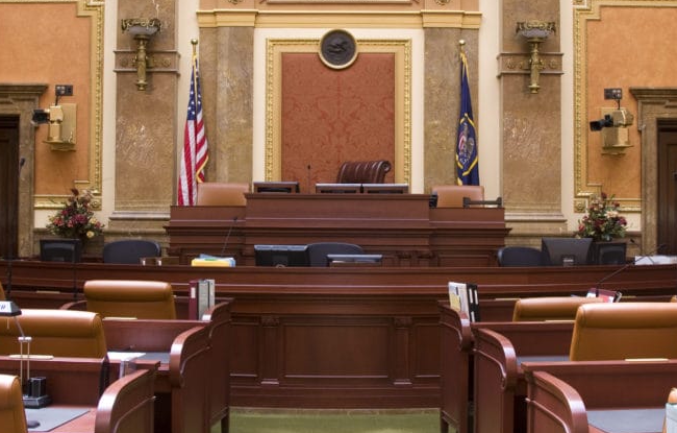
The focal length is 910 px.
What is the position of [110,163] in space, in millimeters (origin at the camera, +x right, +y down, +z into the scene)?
(-2763, -646, 10978)

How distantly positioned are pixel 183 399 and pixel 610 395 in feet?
6.01

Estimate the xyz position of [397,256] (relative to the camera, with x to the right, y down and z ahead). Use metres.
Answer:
(0.56, 0.38, 8.69)

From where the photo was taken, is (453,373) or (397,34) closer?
(453,373)

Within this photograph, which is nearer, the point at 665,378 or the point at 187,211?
the point at 665,378

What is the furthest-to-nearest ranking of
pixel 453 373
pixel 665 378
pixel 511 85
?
pixel 511 85 > pixel 453 373 > pixel 665 378

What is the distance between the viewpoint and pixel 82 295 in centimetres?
671

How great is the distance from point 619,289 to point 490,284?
3.57ft

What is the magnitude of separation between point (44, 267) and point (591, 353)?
16.0 feet

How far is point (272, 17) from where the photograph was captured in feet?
36.2

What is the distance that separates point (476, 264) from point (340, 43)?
3.56m

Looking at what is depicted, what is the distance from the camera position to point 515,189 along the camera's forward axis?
1083 centimetres

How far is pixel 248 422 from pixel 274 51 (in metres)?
5.98

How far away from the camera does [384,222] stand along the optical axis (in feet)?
28.3

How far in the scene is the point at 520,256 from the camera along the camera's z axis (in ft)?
28.7

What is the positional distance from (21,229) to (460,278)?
252 inches

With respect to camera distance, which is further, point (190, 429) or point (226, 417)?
point (226, 417)

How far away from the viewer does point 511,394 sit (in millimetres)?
4034

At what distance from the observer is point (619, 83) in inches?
434

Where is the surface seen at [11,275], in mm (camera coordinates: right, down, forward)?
(-2682, 485, 7476)

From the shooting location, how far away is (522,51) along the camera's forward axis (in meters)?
10.9

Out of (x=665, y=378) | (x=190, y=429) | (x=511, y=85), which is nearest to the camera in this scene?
(x=665, y=378)

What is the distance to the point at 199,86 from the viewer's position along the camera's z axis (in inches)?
427
